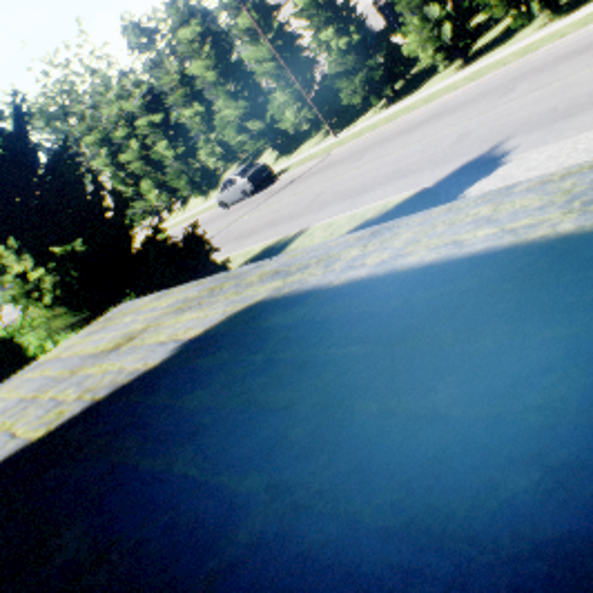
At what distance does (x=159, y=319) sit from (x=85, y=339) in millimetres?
2116

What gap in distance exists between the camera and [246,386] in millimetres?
3136

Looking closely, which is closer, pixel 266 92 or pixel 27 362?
pixel 27 362

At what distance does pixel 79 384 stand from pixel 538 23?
28115mm

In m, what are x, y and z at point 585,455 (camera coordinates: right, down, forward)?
(0.55, 0.29, 1.41)

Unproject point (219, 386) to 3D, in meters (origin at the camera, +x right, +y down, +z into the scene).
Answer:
(-0.34, 0.37, 3.37)

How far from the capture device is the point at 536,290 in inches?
94.5

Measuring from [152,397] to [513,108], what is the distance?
17.4 metres

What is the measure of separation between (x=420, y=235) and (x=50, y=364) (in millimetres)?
5110

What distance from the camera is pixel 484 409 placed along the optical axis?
1807 mm

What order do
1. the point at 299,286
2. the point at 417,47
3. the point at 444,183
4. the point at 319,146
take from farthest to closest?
the point at 319,146
the point at 417,47
the point at 444,183
the point at 299,286

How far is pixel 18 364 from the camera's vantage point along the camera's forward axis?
41.7m

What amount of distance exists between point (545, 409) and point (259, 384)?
5.18ft

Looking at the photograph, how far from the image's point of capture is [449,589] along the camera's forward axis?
50.5 inches

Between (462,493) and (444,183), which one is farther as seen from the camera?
(444,183)

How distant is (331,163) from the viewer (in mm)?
31575

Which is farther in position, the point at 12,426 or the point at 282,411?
the point at 12,426

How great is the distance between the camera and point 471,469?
1.59 m

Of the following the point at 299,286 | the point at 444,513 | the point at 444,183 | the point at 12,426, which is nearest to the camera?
the point at 444,513

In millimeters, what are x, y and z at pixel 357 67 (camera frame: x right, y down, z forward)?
(3190, -11866, 35300)

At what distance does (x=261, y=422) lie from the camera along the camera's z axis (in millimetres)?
2592

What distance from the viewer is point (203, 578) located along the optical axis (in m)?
1.77

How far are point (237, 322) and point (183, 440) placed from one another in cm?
192
